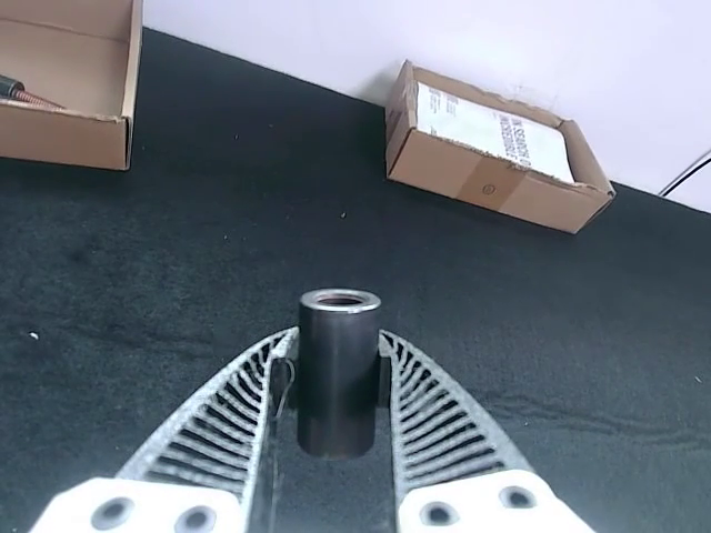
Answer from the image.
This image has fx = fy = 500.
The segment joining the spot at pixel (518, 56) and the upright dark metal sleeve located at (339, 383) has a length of 435 mm.
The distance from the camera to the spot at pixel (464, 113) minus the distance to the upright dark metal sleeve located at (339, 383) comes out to 327 mm.
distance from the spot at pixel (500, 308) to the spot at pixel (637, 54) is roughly 289 mm
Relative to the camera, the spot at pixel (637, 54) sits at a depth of 466 mm.
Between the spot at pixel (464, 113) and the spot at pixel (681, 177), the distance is 301 mm.
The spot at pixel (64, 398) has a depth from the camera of 232 mm.
